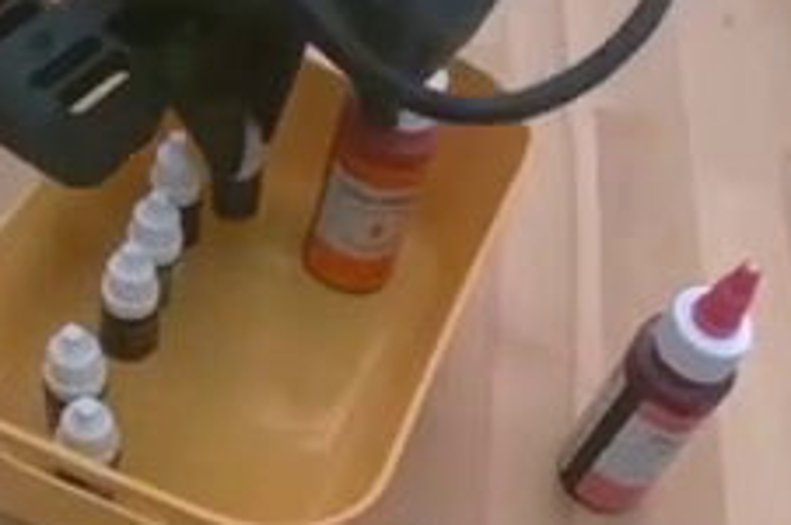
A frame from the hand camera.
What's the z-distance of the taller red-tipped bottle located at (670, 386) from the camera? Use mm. 357 mm
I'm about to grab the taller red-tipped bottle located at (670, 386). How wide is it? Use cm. 3 cm
